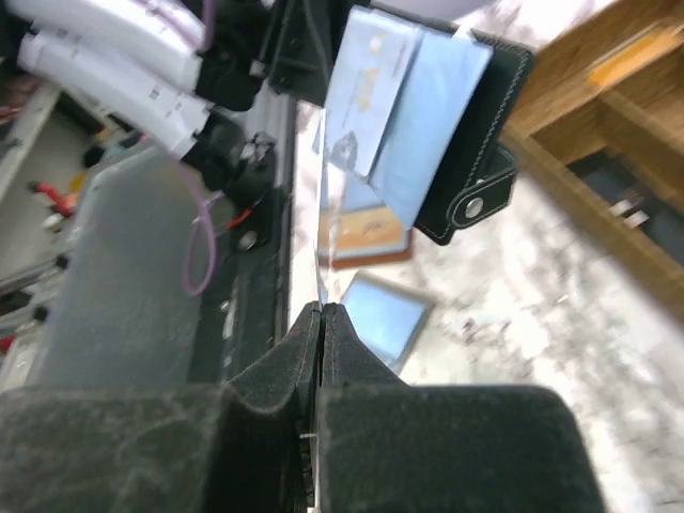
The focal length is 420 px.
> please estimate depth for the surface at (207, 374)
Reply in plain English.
In this image, the depth of the surface at (207, 374) is roughly 52.8 cm.
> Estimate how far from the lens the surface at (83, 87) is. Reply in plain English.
The distance from the camera to the surface at (83, 87) is 47.6 cm.
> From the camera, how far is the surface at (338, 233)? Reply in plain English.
Measured from the camera, the surface at (338, 233) is 53.6 cm away.
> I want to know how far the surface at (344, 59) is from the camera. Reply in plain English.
Looking through the camera, the surface at (344, 59) is about 26.8 cm away.
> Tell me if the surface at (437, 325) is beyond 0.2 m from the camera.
yes
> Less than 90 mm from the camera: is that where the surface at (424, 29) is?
no
